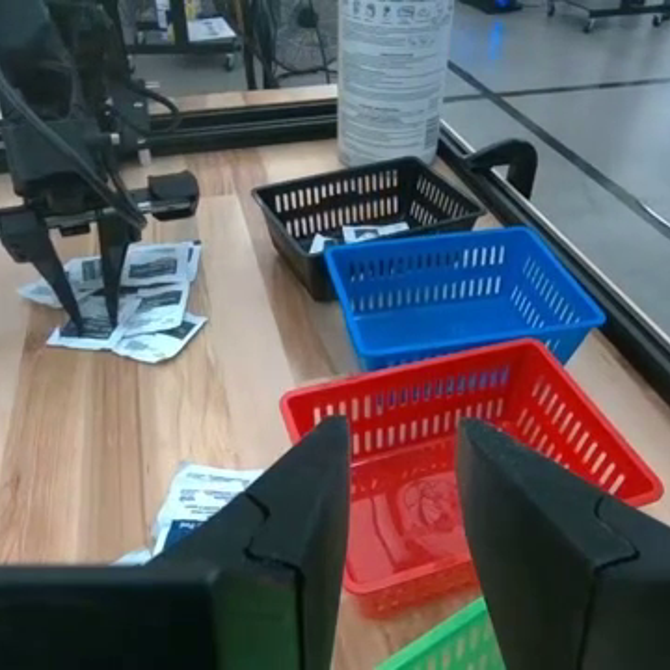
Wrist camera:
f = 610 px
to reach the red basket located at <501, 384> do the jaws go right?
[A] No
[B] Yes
[B]
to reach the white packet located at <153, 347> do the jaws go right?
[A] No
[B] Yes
[A]
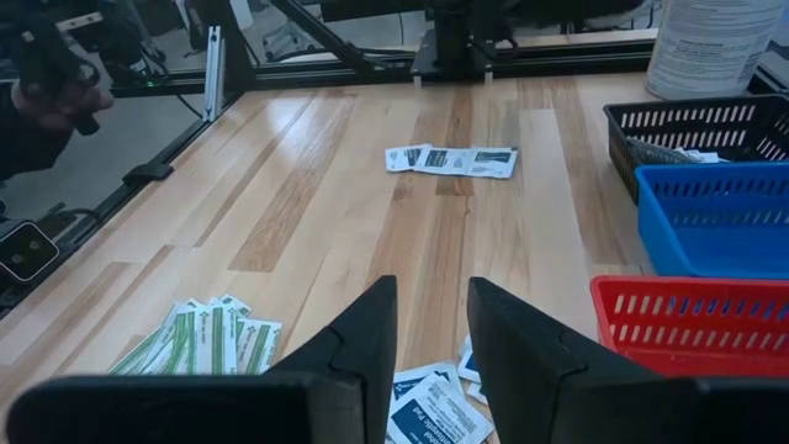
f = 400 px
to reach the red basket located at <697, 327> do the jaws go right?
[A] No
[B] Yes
[B]
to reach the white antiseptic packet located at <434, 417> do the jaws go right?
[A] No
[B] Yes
[B]
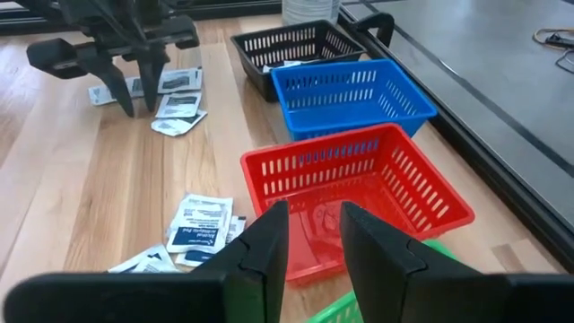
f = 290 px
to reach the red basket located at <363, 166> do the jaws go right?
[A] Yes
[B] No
[A]
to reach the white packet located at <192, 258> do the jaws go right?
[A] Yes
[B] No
[B]
